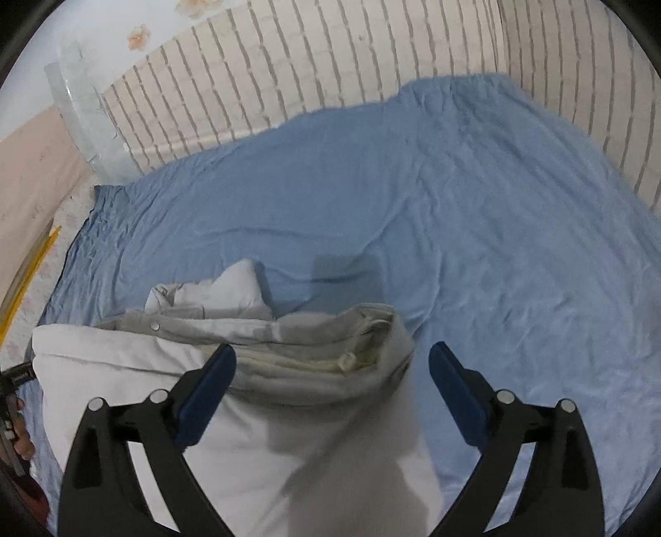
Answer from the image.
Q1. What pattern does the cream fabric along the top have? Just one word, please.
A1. Striped

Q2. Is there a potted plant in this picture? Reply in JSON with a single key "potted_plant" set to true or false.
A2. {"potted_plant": false}

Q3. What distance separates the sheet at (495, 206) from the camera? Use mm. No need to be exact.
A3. 383

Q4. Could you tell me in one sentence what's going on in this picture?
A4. A gripper's two dark jaws are positioned over a pale, crumpled garment-like cloth with snap buttons, lying on a wrinkled blue fabric, with other fabrics around the edges and part of a hand at the left.

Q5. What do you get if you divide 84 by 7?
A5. It's 12

